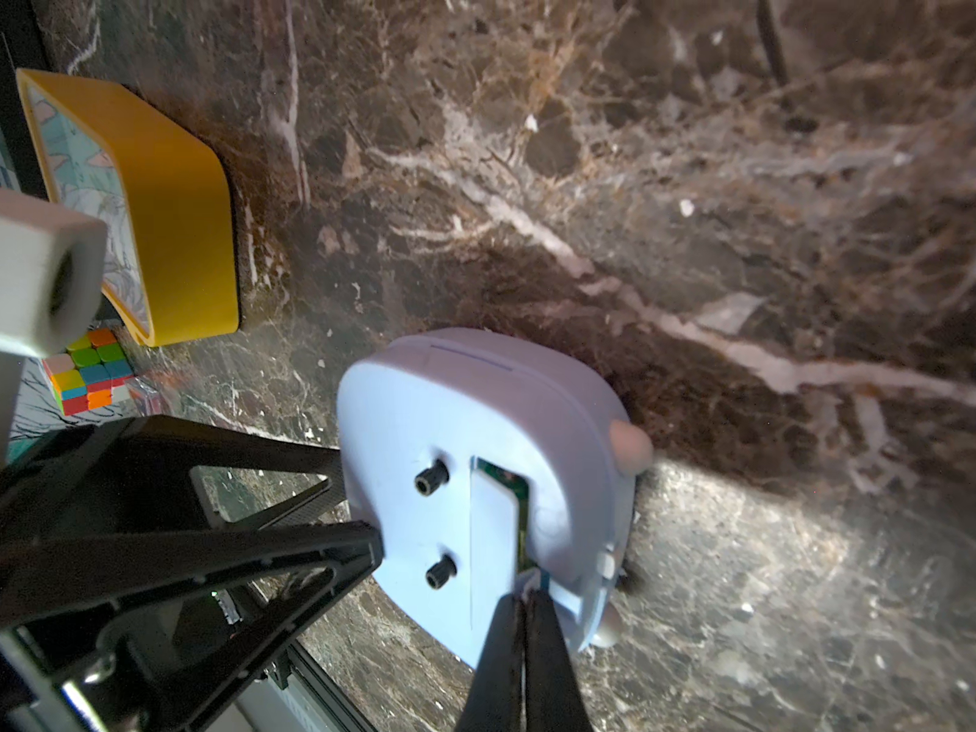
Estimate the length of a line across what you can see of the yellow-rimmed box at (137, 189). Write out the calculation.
Physical size: about 14.8 cm
Opposite edges: (106, 81), (182, 340)
Size in pixels = sqrt((182 - 106)^2 + (340 - 81)^2) = 270 px
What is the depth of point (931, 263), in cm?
7.4
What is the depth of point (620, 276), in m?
0.11
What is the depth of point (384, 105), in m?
0.14
